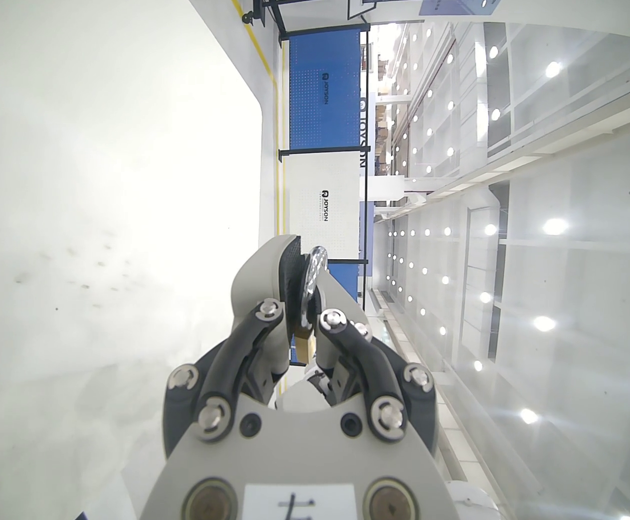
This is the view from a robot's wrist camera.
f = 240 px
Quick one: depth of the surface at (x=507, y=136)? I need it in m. 5.38 m
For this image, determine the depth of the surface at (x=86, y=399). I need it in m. 0.20 m
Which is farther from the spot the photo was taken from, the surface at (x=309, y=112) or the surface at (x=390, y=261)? the surface at (x=390, y=261)
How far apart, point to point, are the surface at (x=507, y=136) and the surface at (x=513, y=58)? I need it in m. 1.65 m
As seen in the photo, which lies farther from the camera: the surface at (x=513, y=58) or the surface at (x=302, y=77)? the surface at (x=513, y=58)
